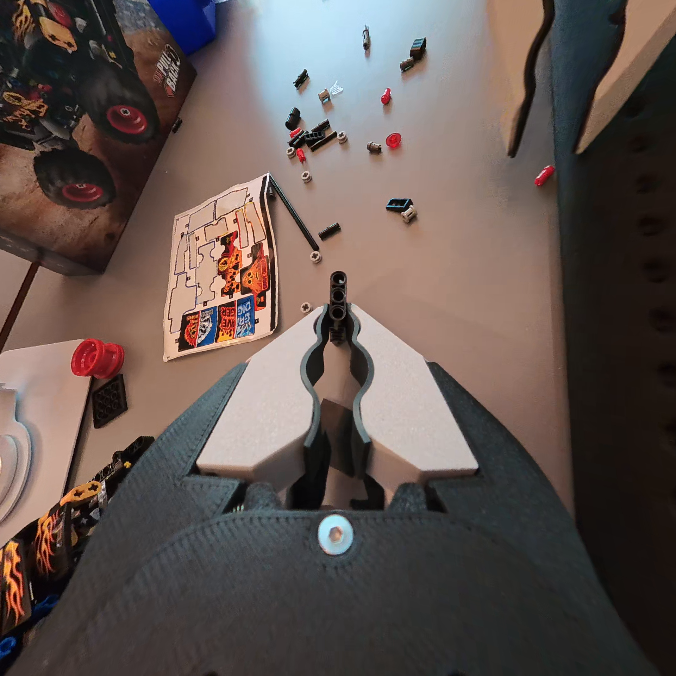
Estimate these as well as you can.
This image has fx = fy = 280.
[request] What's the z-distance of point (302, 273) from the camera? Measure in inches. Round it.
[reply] 8 inches
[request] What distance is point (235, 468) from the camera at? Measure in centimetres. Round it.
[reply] 6 centimetres
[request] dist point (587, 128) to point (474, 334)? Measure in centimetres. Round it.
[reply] 10 centimetres
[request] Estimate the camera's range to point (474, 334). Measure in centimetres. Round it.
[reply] 15 centimetres
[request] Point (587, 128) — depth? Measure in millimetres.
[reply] 129 millimetres
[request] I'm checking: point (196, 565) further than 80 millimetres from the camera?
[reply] nope
